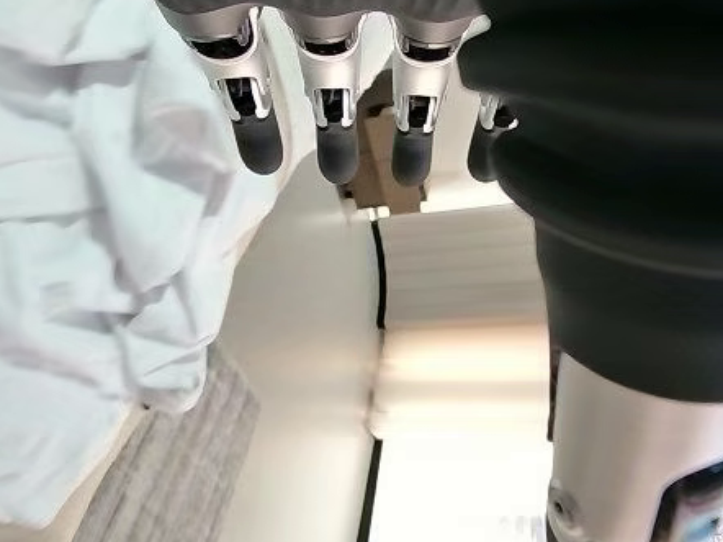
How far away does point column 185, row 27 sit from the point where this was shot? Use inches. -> 4.0 in
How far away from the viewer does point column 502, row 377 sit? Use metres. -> 2.197 m
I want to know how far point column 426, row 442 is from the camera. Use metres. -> 2.206 m
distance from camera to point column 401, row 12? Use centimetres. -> 7.8 cm
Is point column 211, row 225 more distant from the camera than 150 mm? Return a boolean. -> True
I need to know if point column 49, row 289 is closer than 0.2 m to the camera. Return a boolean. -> False
